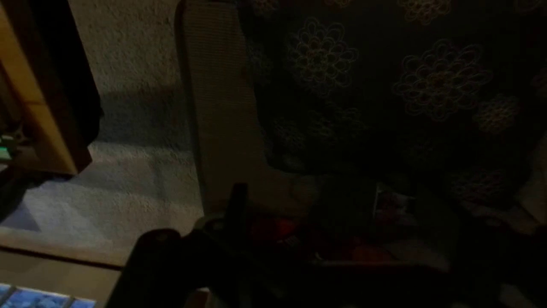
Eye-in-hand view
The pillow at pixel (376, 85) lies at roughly 36.6cm from the camera.
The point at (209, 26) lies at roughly 53.5cm from the camera.
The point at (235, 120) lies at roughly 65.0cm from the camera.
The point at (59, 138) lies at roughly 36.8cm from the camera.
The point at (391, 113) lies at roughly 38.3cm from the camera.
